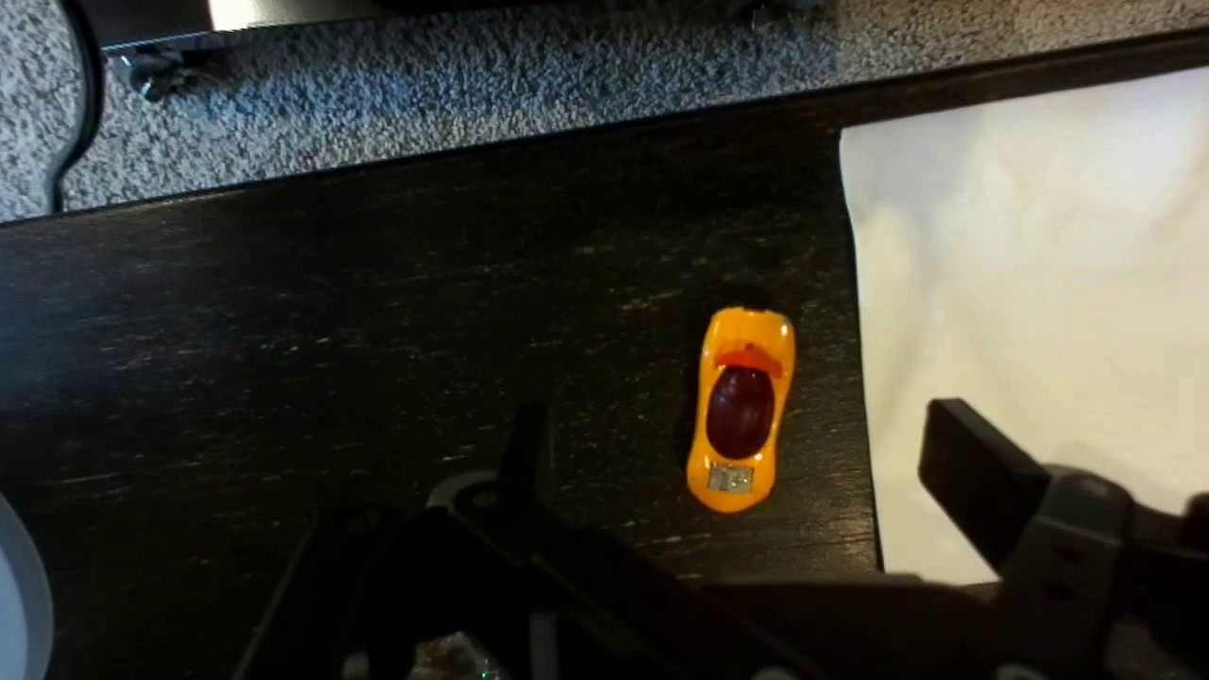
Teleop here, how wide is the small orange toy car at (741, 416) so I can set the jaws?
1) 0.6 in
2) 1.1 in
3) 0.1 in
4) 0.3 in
2
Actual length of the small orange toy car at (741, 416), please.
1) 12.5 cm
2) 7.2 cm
2
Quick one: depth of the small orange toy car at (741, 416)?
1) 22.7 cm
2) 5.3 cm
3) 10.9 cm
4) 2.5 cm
1
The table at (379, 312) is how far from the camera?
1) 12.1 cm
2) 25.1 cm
2
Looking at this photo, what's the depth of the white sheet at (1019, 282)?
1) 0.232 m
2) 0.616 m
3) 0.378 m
1
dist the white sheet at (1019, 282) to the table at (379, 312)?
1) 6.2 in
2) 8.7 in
2
